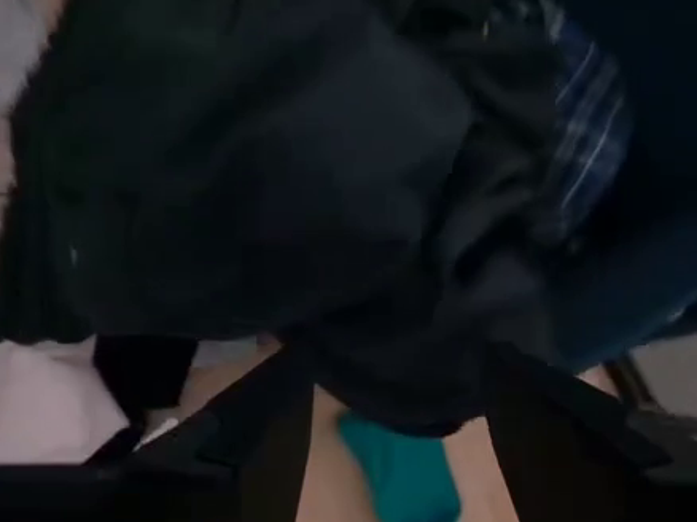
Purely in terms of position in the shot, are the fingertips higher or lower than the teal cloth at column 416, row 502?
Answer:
higher
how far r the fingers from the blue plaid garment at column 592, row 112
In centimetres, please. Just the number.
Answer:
30.5
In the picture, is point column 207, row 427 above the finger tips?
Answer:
no
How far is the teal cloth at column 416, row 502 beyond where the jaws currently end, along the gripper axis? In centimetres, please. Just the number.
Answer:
21.4
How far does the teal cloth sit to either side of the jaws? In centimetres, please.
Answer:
right: 4.3
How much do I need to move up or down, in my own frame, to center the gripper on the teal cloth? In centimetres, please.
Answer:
down: 25.0
